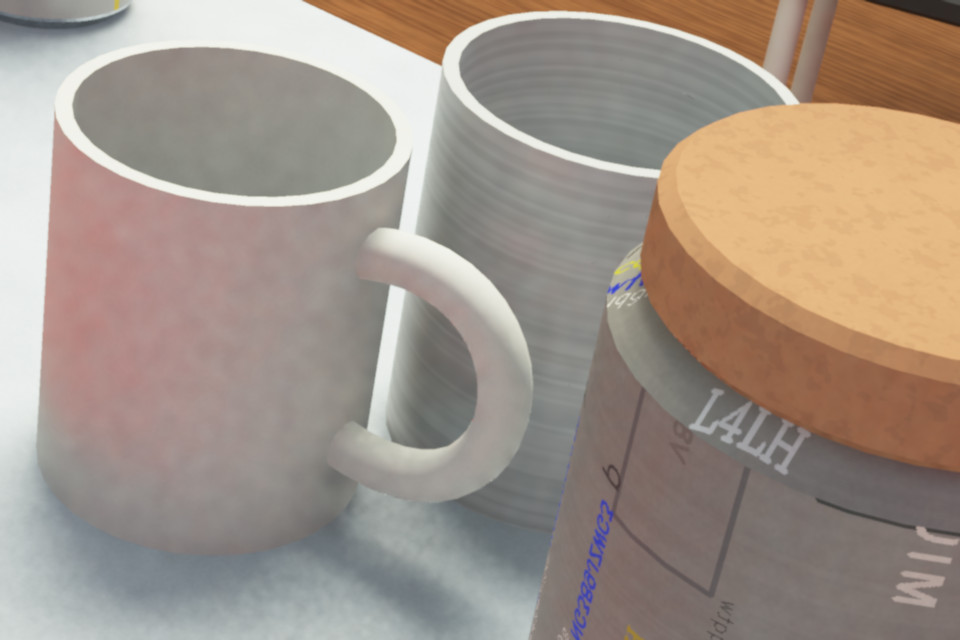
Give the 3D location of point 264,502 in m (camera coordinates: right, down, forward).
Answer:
(-0.041, 0.035, 0.378)

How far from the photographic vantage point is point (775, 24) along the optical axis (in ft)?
6.636

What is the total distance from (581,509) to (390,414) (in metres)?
0.160

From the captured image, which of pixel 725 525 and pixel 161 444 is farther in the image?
pixel 161 444

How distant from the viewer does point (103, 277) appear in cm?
35.5

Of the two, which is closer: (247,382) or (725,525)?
(725,525)

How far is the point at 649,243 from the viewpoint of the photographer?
0.831ft

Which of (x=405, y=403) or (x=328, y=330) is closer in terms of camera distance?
(x=328, y=330)

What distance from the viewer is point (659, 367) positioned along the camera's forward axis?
0.247 m

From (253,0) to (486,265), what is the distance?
9.84 inches

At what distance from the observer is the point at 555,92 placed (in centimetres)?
42.6

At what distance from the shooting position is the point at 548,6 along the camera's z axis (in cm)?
295.6

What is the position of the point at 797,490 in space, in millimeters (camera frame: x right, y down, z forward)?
(37, 20, 234)

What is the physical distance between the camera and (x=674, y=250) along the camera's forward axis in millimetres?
244

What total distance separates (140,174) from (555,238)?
7.8 cm

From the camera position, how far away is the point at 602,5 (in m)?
2.993

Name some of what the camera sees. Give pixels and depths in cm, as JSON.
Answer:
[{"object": "mug", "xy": [243, 302], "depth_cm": 35.1}]

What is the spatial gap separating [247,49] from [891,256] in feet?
0.601
